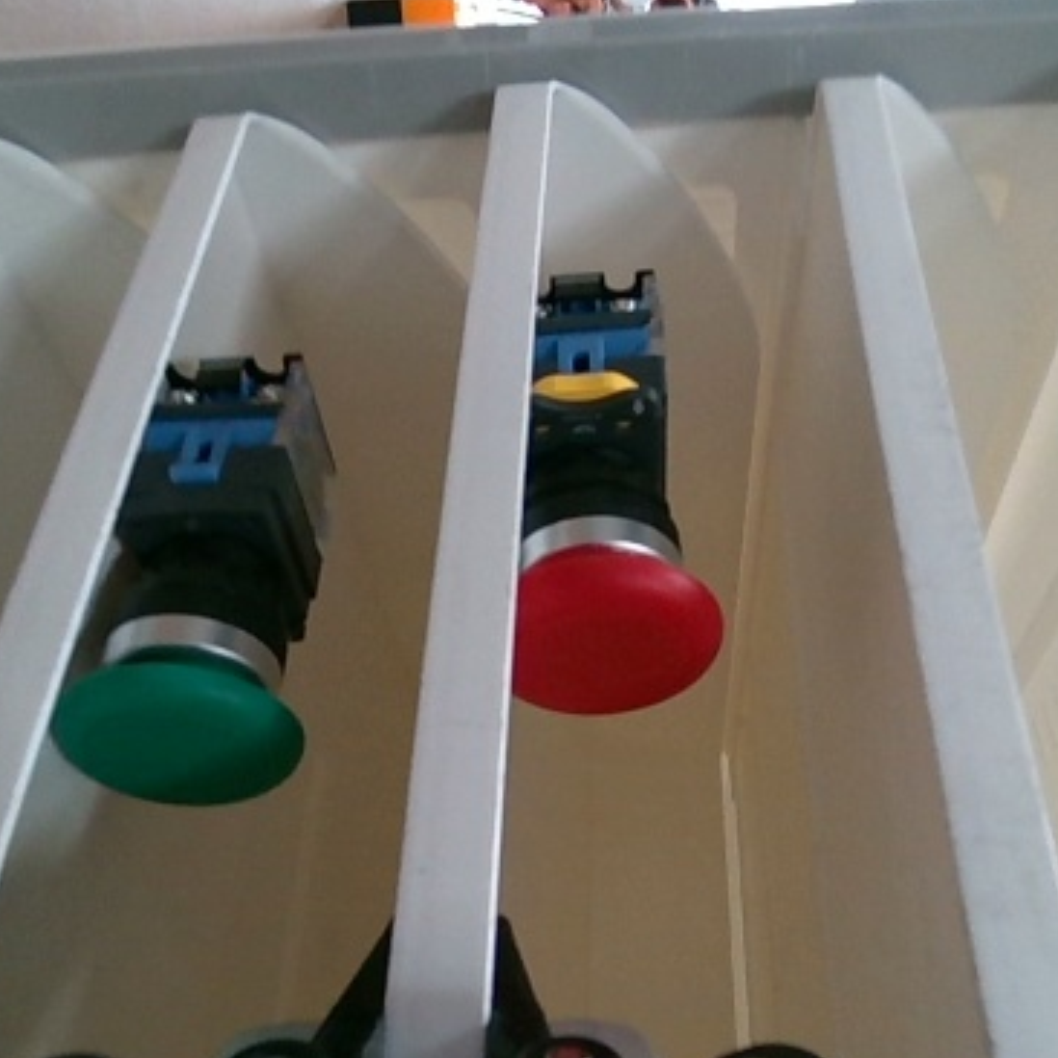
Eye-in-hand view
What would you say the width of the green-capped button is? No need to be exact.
Approximately 4 cm

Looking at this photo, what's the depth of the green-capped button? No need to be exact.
Approximately 17 cm

